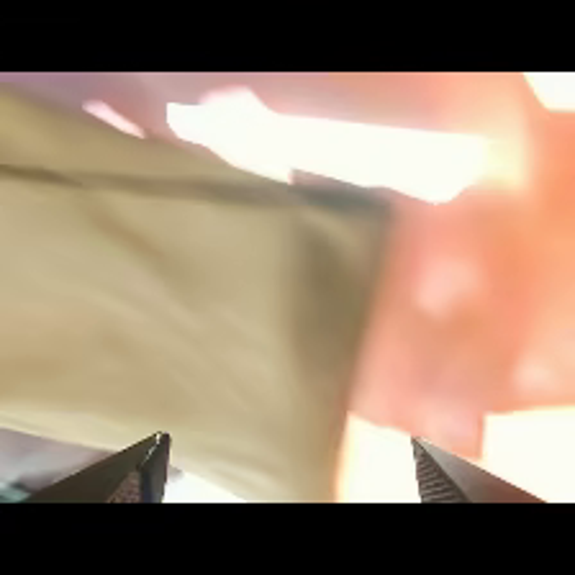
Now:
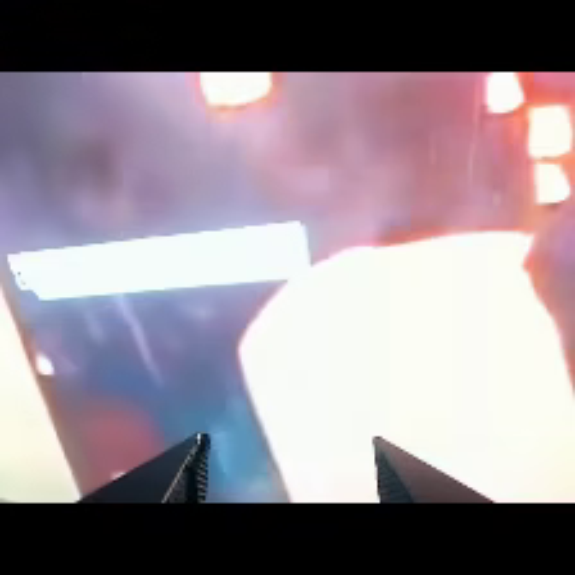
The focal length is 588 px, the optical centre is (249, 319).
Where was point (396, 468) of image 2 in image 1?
on the gripper
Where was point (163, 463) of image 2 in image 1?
on the gripper
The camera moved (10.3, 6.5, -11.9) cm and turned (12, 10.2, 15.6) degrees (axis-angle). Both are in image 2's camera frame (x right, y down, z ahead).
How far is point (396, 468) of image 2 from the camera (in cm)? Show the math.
In image 1: it moves with the camera, so can't triangulate
Estimated depth: about 13.7 cm
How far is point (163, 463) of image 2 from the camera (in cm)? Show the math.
In image 1: it moves with the camera, so can't triangulate
Estimated depth: about 13.8 cm
